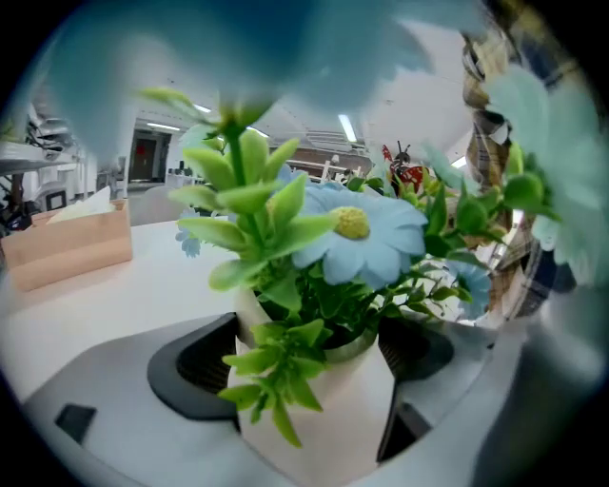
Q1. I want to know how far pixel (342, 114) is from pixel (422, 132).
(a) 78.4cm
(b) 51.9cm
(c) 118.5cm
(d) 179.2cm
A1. (d) 179.2cm

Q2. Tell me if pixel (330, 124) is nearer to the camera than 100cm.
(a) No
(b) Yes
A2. (a) No

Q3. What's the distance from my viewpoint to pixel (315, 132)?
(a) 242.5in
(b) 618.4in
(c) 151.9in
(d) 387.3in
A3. (c) 151.9in

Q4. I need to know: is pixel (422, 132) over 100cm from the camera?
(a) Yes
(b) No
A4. (a) Yes

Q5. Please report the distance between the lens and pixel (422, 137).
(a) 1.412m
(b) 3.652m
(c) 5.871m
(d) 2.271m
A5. (d) 2.271m

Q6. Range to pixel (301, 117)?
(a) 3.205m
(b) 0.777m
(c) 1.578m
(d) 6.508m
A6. (a) 3.205m

